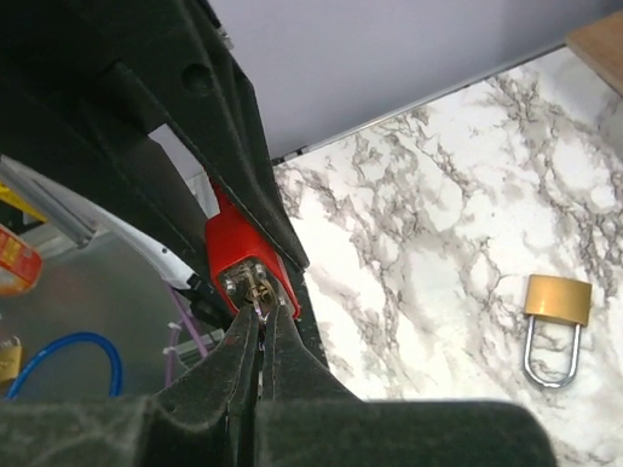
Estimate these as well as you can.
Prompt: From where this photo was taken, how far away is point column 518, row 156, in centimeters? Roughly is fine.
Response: Roughly 61 cm.

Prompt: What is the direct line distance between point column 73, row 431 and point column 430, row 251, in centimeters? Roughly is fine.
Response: 56 cm

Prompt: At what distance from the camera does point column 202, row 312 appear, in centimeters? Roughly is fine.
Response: It's roughly 49 cm from the lens.

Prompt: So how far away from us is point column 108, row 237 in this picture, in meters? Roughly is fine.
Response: I'd say 0.75 m.

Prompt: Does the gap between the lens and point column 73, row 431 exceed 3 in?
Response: No.

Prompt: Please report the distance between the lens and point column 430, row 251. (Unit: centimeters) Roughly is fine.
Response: Depth: 57 cm.

